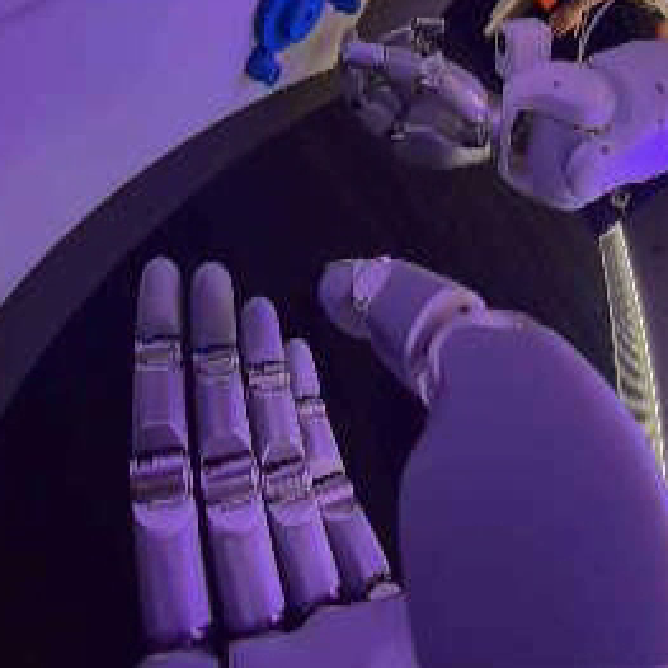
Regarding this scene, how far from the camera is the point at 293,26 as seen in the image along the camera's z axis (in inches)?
8.02

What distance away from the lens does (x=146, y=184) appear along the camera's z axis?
20.8 cm

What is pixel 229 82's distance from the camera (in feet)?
0.726

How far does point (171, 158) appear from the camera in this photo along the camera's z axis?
0.224 m

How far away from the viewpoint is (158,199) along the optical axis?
217mm

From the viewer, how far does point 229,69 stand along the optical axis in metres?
0.210

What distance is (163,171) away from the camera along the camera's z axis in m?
0.219
